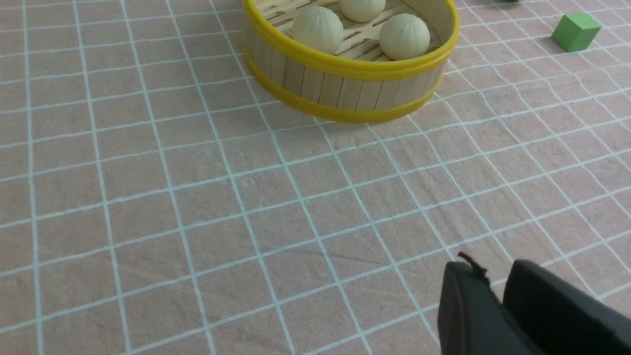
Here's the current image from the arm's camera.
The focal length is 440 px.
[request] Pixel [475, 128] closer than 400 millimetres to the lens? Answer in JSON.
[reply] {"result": false}
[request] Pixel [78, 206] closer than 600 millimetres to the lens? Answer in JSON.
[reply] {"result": true}
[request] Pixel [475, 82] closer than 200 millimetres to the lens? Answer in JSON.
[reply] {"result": false}
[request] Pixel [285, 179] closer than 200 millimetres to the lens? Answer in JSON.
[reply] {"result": false}
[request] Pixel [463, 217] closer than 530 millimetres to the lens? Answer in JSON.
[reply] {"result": true}
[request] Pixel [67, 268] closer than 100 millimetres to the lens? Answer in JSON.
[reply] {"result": false}
